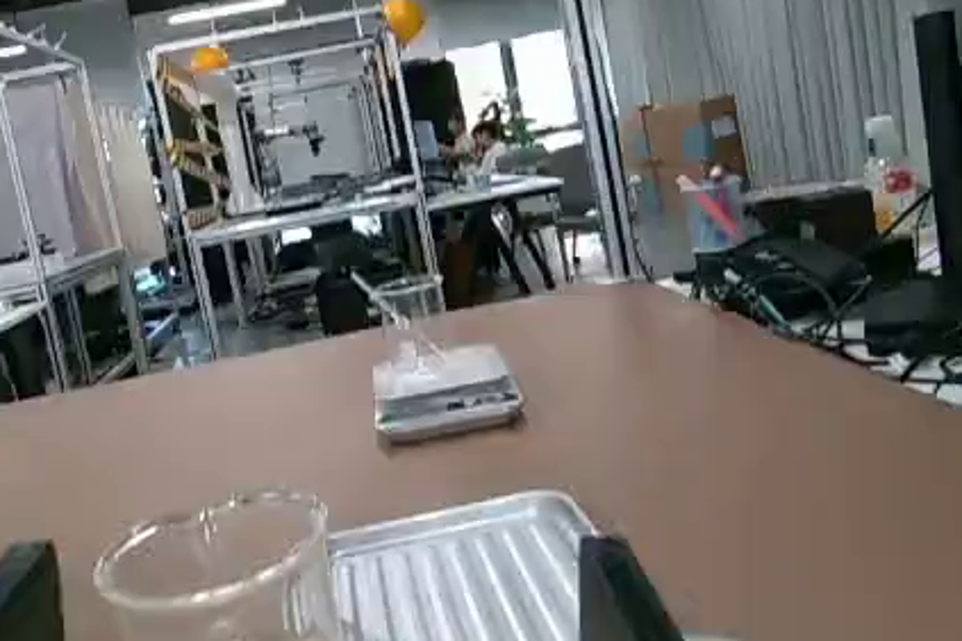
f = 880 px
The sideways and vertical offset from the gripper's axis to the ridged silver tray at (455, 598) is 2.2 inches to the right and 8.3 inches down.
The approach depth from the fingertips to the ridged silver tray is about 14.0 inches.
